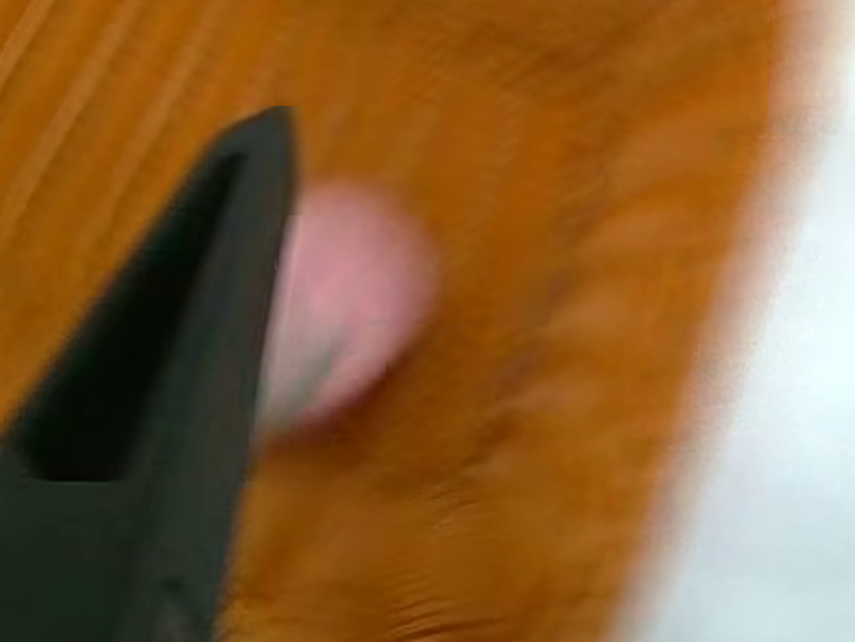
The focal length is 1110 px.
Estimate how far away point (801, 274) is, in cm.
34.1
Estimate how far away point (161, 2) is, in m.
0.365
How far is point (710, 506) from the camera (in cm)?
32.7
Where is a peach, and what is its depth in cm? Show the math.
Location: (343, 296)
Edge pixels: (332, 417), (374, 195)
Apparent size = √((374 - 332)² + (417 - 195)²) = 226 px
Real size ≈ 6.8 cm
Depth = focal length × real size / apparent size = 1110 × 6.8 / 226 = 33.4 cm
